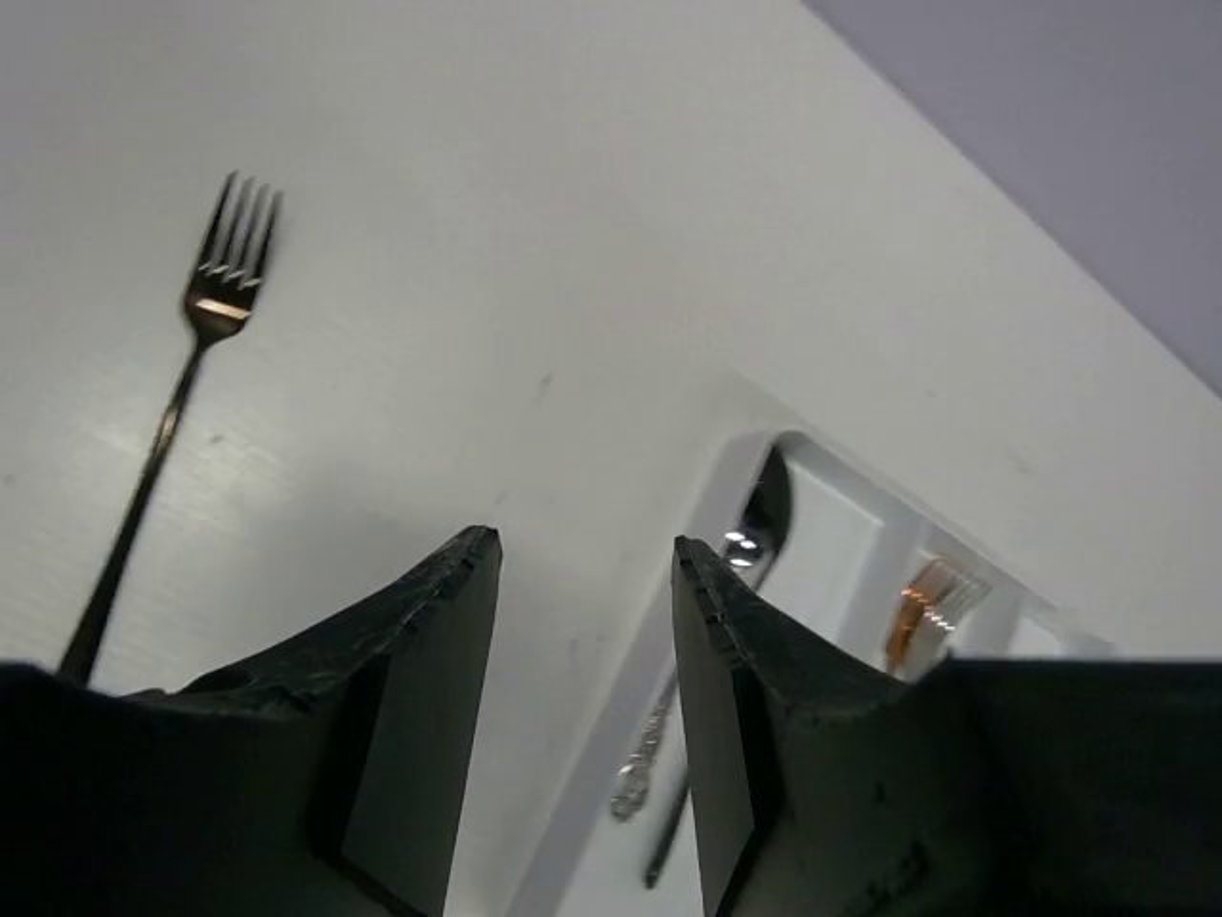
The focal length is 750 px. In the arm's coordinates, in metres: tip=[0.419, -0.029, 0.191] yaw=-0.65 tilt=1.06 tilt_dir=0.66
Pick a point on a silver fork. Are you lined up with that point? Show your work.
Silver fork: at (231, 266)
Spot straight below the gripper: (420, 552)
Gap right in the picture ≈ -0.077 m
Gap up in the picture ≈ 0.108 m
Picture right, in the arm's axes = (cos(yaw), sin(yaw)) = (cos(-0.65), sin(-0.65)) = (0.796, -0.605)
Picture up, in the arm's axes = (-sin(yaw), cos(yaw)) = (0.605, 0.796)
Move = gap right * picture right + gap up * picture up = -0.077 * (0.796, -0.605) + 0.108 * (0.605, 0.796) = (0.004, 0.133) m
Goal = tip + move = (0.419, -0.029) + (0.004, 0.133) = (0.423, 0.104) m
Distance to move = sqrt(0.004^2 + 0.133^2) = 0.133 m
Lined up (within 0.02 m)? 0.133 >= 0.02, so no
